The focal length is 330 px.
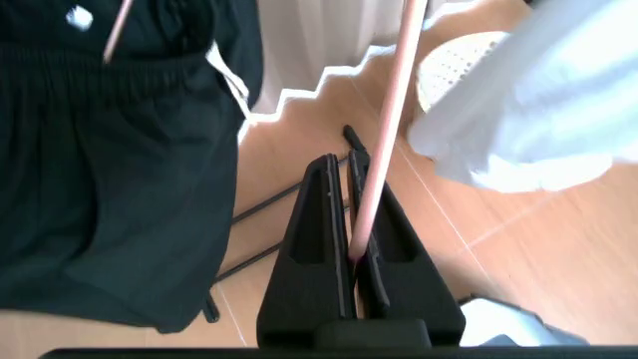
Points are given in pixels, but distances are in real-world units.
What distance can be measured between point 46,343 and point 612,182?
6.849 feet

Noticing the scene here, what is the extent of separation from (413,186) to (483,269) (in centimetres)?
36.4

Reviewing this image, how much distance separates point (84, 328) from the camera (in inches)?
45.14

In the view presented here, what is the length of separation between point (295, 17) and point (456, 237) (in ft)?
2.907

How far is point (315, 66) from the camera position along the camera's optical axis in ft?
3.881

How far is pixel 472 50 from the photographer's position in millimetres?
1065

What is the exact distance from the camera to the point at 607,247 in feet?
3.503

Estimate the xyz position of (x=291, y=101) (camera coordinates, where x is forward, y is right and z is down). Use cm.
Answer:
(136.7, -10.0, -31.6)

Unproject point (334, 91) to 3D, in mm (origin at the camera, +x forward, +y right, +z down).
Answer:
(1361, 79, -356)

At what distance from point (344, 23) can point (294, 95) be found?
0.352 m

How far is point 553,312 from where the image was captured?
1.025 meters

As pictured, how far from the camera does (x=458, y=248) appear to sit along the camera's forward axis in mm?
1114

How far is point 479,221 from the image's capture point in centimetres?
113.8

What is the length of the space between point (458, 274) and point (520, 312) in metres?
0.268

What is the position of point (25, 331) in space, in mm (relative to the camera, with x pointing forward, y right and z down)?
(1168, -1051, 566)

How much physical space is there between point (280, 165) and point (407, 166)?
486mm

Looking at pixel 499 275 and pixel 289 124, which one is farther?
pixel 289 124

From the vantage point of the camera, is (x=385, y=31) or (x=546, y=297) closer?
(x=546, y=297)

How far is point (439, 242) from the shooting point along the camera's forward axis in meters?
1.127

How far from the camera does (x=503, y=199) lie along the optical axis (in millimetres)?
1154
